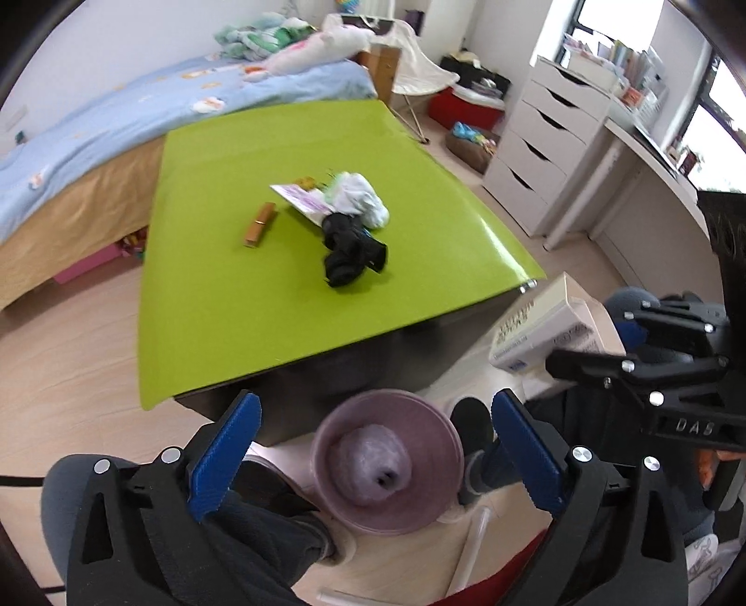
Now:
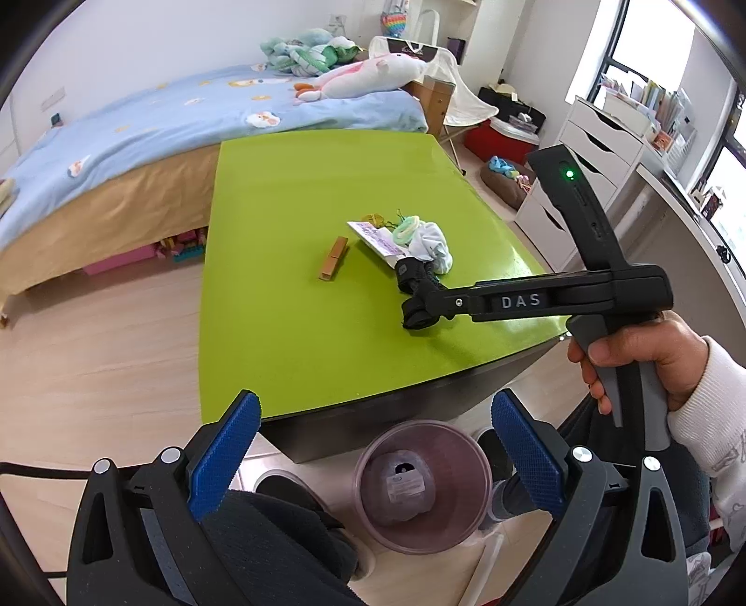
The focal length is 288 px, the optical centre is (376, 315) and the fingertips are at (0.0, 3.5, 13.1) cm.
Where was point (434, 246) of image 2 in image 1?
[359, 197]
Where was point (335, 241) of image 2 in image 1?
[261, 207]
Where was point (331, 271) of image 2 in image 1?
[256, 237]
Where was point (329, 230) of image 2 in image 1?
[258, 197]
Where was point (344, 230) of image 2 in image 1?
[270, 195]
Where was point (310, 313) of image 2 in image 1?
[233, 281]
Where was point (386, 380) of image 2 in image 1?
[309, 342]
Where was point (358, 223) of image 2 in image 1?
[283, 186]
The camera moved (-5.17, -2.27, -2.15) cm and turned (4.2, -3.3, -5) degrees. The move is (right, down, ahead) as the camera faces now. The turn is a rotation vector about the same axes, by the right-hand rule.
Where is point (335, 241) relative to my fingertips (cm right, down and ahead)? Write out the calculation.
In image 1: (261, 207)
Lens distortion: too large to triangulate
Depth by eye ≈ 31.5 cm
Right of the camera ≈ -4.7 cm
Down from the camera ≈ -8.4 cm
From the fingertips = (right, down, depth) - fingertips = (-4.7, -8.4, 31.5) - (0.0, 3.5, 13.1) = (-4.7, -11.9, 18.4) cm
If I closed now, would that point be between the fingertips? no
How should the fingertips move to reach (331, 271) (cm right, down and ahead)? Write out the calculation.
In image 1: (256, 237)
Lens distortion: too large to triangulate
Depth by eye ≈ 29.2 cm
Right of the camera = (x - centre x) * depth / focal length = (331 - 376) * 29.2 / 288 = -4.6 cm
Down from the camera = (y - centre y) * depth / focal length = (271 - 315) * 29.2 / 288 = -4.5 cm
From the fingertips = (right, down, depth) - fingertips = (-4.6, -4.5, 29.2) - (0.0, 3.5, 13.1) = (-4.6, -8.0, 16.1) cm
If I closed now, would that point be between the fingertips? no
